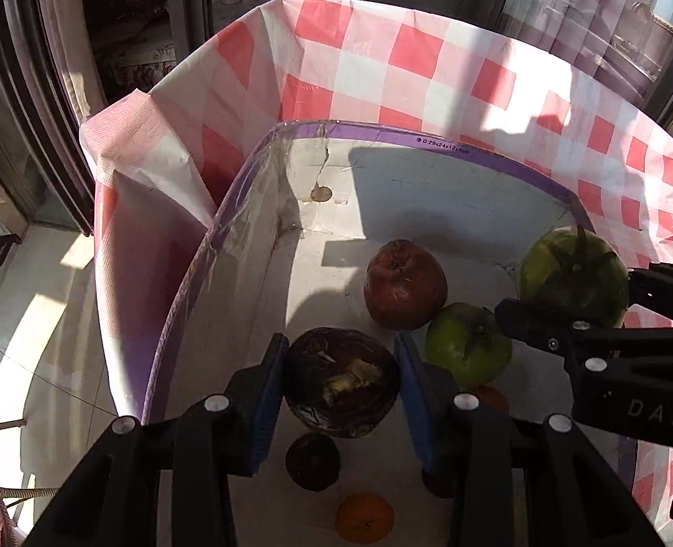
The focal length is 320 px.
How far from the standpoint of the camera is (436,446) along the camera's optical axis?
64 millimetres

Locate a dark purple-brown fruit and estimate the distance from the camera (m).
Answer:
[343, 382], 0.092 m

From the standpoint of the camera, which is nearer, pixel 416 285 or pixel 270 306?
pixel 416 285

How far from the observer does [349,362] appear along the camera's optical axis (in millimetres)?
95

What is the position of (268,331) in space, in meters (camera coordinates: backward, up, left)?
(-0.237, -0.043, 0.051)

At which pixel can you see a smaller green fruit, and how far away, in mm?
[468,345], 187 mm

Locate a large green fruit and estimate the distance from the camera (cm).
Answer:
[573,275], 12.2 cm

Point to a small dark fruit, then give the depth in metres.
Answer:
(313,461), 0.174 metres

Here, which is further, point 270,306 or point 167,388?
point 270,306

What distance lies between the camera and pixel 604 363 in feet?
0.235

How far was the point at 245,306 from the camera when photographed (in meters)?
0.215

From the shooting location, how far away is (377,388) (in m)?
0.094

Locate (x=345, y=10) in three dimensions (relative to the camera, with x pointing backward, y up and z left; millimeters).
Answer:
(-256, 273, -7)

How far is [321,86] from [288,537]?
0.383 metres

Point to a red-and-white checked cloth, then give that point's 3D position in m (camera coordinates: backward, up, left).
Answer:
(413, 54), at (-0.288, 0.238, -0.083)

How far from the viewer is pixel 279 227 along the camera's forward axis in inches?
10.73

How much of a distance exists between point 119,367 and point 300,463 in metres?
0.119

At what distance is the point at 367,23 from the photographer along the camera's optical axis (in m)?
0.265

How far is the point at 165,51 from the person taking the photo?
810 millimetres

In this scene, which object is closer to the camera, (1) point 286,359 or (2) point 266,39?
(1) point 286,359

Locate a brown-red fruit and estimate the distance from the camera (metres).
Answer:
[405,285], 0.208 metres

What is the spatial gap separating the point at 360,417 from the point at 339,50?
334 millimetres

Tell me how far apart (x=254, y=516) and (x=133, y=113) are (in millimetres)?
238
